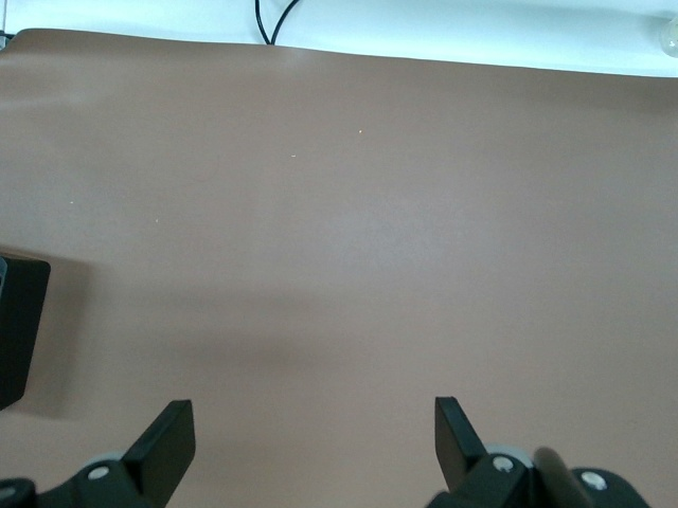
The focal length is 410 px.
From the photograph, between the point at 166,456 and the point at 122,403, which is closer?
the point at 166,456

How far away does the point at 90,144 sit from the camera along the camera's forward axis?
64.4cm

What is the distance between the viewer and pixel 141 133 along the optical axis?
2.122 feet

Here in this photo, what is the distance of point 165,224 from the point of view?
0.647 metres

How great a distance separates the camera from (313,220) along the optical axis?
653 millimetres

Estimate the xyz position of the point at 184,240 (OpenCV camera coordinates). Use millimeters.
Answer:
(-248, -24, 647)

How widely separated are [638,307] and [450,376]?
0.328 meters

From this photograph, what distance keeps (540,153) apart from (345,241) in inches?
13.68

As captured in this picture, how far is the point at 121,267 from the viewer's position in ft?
2.115

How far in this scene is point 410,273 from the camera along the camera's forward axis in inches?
25.81

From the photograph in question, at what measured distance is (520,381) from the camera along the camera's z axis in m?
0.658

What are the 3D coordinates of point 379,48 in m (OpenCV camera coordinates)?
(0.062, -0.335, 0.658)

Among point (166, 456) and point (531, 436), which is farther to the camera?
point (531, 436)

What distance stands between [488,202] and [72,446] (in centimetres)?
76.5

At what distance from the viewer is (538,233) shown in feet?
2.166

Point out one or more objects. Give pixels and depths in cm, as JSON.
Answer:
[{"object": "box", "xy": [16, 329], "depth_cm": 58.6}]

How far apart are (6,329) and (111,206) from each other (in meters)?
0.222
